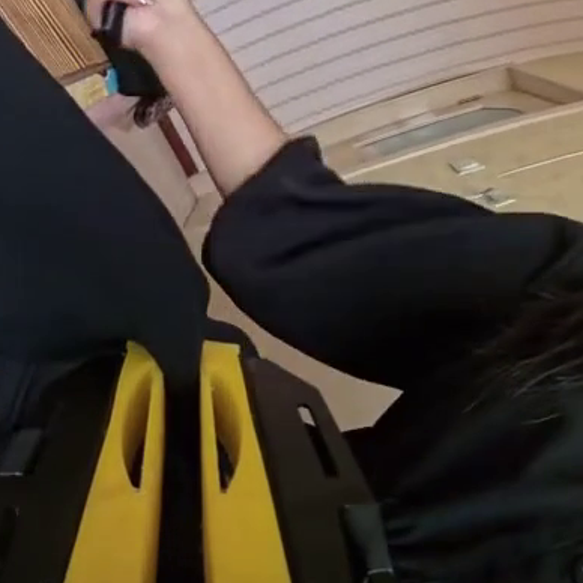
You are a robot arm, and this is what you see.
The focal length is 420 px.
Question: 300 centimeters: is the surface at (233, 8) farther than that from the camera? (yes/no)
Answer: no

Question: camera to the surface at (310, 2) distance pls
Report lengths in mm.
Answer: 2081 millimeters

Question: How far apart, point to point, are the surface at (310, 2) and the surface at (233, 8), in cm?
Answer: 41.0 centimeters

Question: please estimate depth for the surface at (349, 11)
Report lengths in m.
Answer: 2.130 meters

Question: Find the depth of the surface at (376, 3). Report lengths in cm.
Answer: 211.0 centimeters

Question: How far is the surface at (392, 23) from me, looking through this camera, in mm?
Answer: 2185 millimeters

